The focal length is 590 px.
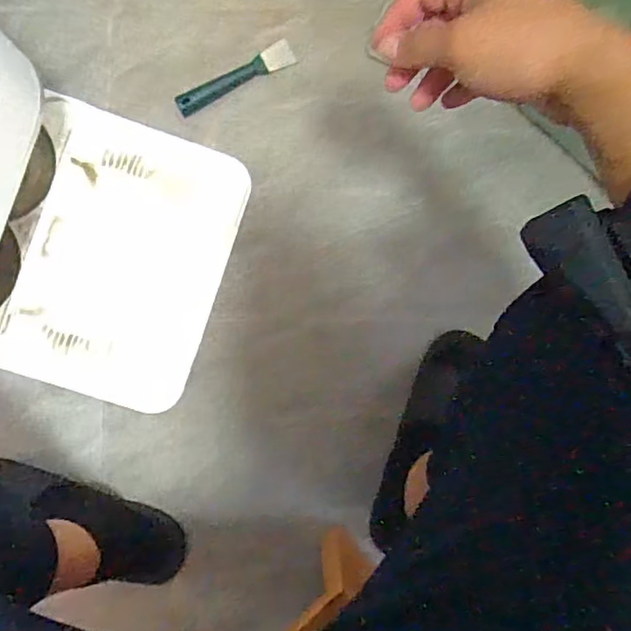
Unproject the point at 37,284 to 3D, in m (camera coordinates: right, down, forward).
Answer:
(-0.340, -0.038, 0.720)

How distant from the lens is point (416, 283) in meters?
0.75

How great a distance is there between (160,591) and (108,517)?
0.360 feet

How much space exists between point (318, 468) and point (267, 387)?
0.12 metres

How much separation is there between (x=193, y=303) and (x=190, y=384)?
102 mm

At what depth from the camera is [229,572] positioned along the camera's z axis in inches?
28.78

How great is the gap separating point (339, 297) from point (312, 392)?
0.13 m

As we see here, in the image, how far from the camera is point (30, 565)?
0.50 m

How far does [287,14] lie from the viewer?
75.9cm

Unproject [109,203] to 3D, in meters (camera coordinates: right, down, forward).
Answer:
(-0.257, -0.140, 0.735)

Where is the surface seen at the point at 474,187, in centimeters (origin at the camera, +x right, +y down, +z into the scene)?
(19.4, -15.6, 71.7)

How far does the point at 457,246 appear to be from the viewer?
0.73 metres

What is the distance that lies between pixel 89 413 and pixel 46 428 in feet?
0.19

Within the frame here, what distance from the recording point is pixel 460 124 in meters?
0.72

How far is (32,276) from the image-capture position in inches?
28.31

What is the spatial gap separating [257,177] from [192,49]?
0.19 metres

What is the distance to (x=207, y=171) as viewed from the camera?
740mm

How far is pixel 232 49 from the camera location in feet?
2.52
